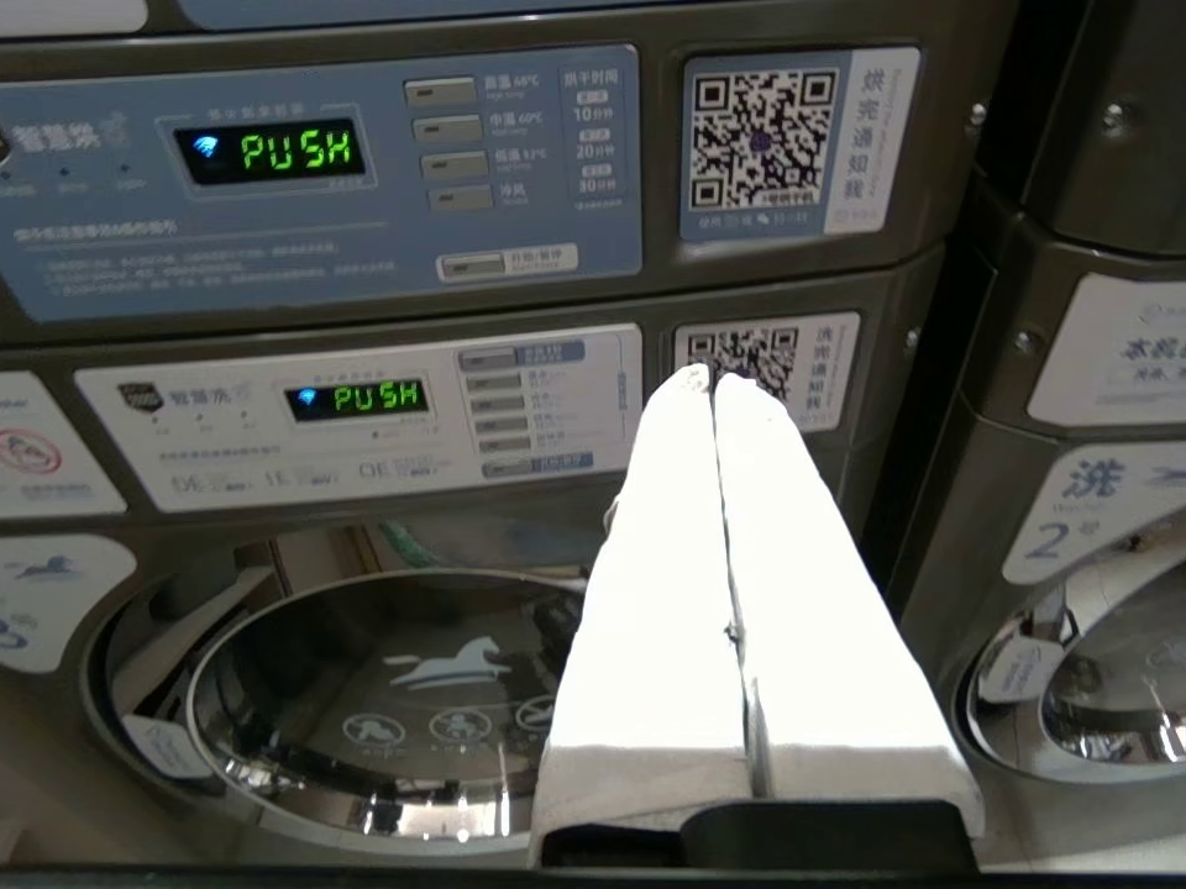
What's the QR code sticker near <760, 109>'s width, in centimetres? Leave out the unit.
6.4
